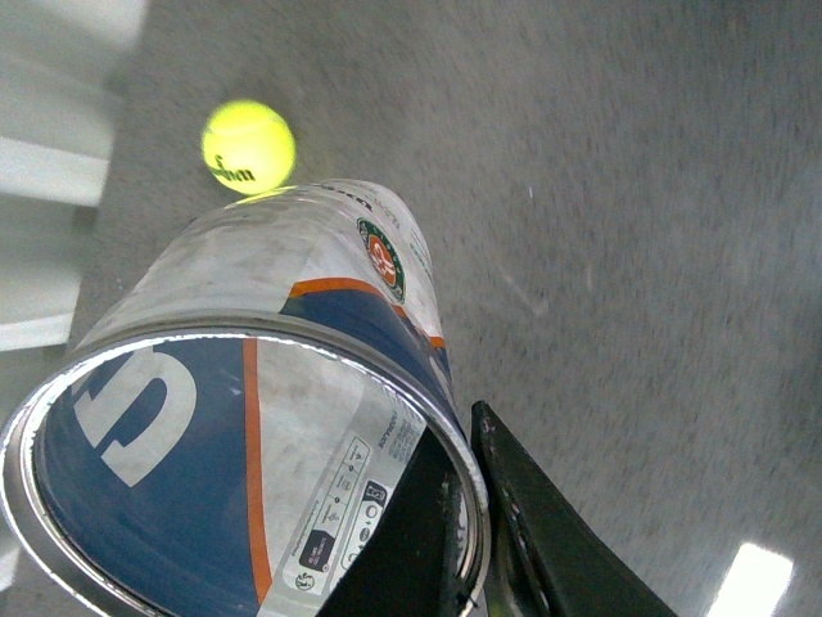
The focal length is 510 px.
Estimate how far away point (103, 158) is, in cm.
48.1
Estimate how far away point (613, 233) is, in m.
0.357
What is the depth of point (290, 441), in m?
0.131
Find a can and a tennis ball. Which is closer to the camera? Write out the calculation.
Can: at (218, 449), depth ≈ 12.1 cm
Tennis ball: at (249, 154), depth ≈ 38.0 cm
Depths: 12.1 < 38.0
Closer to the camera: can
